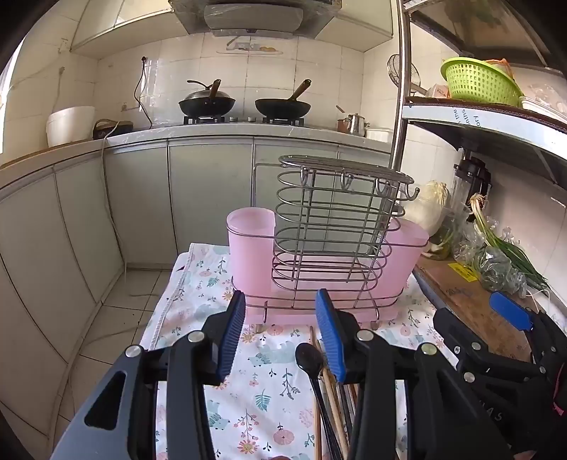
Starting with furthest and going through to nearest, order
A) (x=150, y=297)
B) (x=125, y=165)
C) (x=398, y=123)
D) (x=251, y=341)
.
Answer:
(x=150, y=297), (x=125, y=165), (x=398, y=123), (x=251, y=341)

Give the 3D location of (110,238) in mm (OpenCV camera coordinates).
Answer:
(-904, -15, 889)

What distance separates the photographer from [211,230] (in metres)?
1.033

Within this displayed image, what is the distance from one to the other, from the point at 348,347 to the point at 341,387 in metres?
0.201

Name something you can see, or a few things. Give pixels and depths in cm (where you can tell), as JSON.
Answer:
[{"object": "stove", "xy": [245, 118]}, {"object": "flowered cloth", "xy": [269, 396], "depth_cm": 21.6}]

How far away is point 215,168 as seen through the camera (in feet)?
2.941

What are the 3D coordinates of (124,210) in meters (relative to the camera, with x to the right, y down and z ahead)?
(-0.806, -0.156, 0.898)

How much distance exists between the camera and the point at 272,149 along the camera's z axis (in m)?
0.898

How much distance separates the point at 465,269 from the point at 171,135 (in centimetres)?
116.8

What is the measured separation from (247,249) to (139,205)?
37.43 inches

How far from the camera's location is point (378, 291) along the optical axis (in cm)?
30.1

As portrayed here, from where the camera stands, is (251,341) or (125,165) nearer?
(251,341)

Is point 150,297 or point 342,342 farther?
point 150,297

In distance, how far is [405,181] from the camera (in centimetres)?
20.2

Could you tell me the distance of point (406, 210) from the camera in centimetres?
48.9

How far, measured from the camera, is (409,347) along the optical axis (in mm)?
274

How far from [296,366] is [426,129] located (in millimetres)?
698

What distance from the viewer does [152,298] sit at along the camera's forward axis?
92.1 cm
